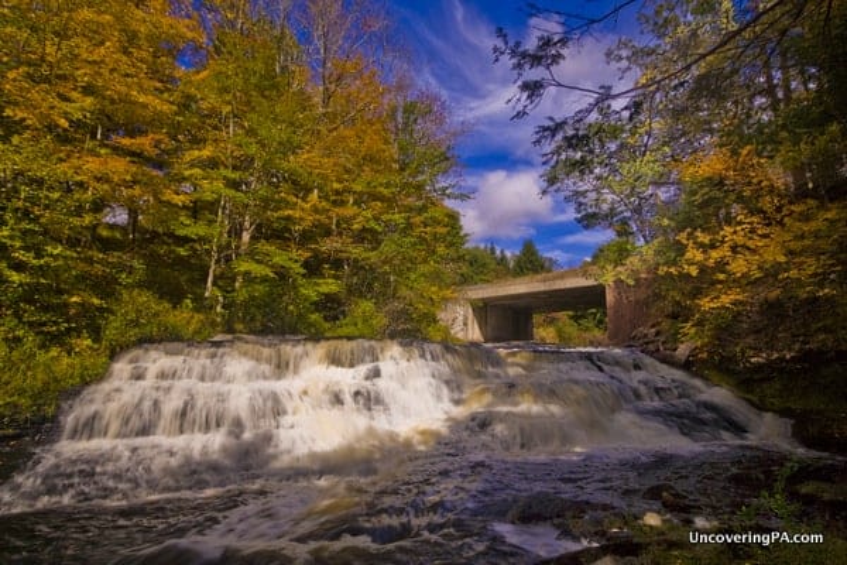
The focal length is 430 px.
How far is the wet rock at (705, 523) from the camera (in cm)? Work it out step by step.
Edge pixels: (692, 523), (719, 523)
True span ≈ 22.2 cm
Span in pixels = 719 − 692 = 27 px
Distance = focal length × true span ÷ span in pixels = 430 × 22.2 ÷ 27 = 353.6 cm
